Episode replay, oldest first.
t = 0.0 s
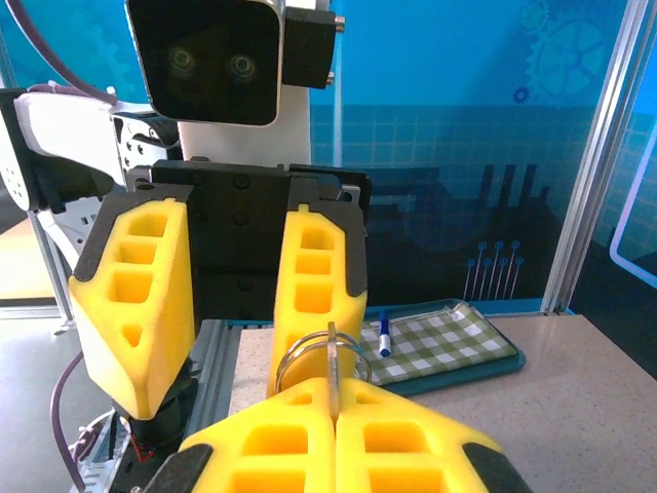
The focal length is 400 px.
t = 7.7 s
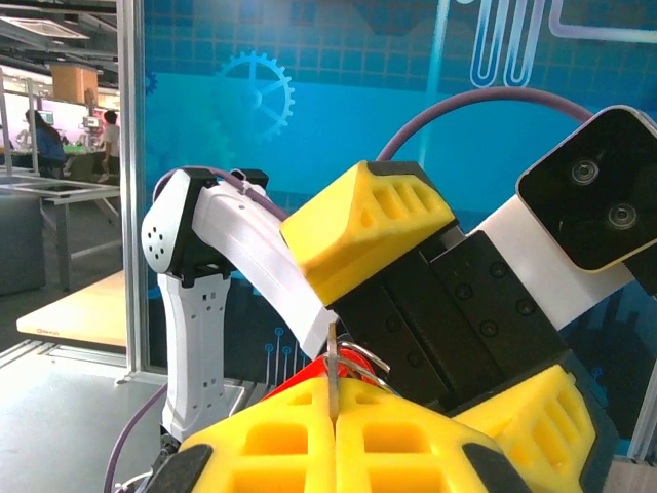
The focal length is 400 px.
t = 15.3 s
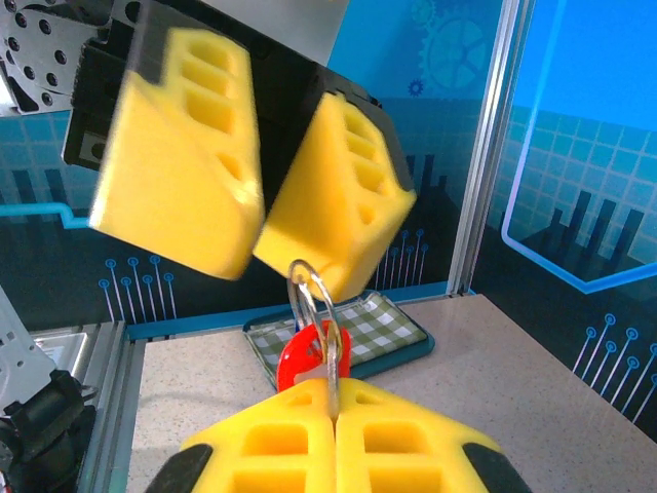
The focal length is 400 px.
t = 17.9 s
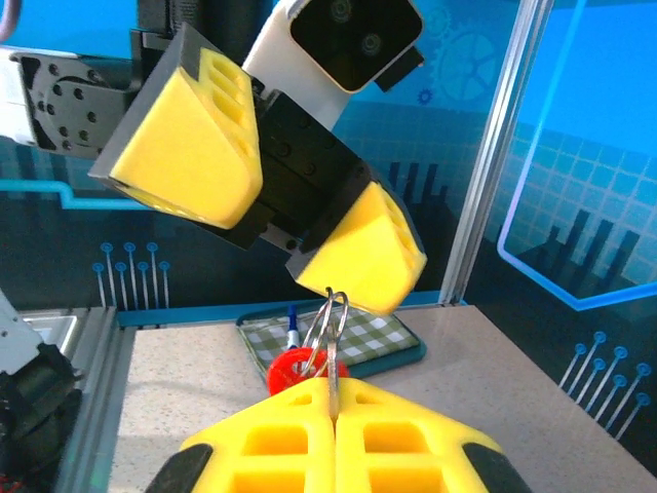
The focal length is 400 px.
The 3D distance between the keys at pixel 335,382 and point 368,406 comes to 0.9 cm.
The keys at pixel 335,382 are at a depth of 8.2 cm.
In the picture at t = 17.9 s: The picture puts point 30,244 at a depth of 65.6 cm.
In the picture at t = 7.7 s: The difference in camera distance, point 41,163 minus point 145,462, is 346.9 cm.
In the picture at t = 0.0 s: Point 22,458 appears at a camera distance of 52.1 cm.
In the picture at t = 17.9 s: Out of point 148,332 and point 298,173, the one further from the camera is point 148,332.
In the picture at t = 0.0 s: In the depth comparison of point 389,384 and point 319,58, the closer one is point 319,58.
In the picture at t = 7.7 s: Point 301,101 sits 69.8 cm from the camera.
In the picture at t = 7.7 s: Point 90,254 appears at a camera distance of 365.6 cm.
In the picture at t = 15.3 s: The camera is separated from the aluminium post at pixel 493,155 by 81.5 cm.
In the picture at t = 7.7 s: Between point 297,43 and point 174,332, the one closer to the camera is point 174,332.
